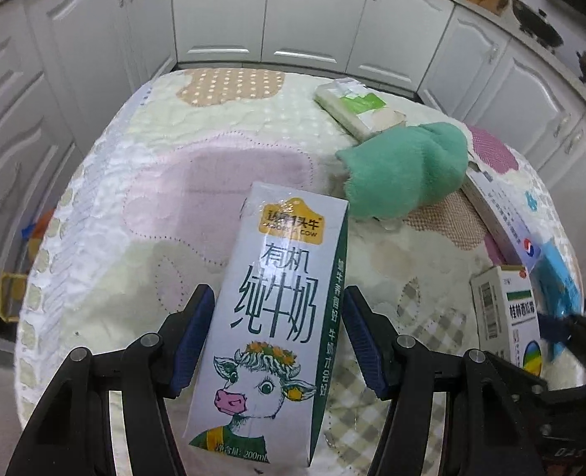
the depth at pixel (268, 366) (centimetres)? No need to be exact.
approximately 8 cm

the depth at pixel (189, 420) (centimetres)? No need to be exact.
approximately 7 cm

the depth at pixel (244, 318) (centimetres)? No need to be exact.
approximately 9 cm

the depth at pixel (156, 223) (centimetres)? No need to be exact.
approximately 14 cm

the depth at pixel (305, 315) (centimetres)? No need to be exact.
approximately 9 cm

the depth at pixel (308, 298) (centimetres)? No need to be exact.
approximately 9 cm

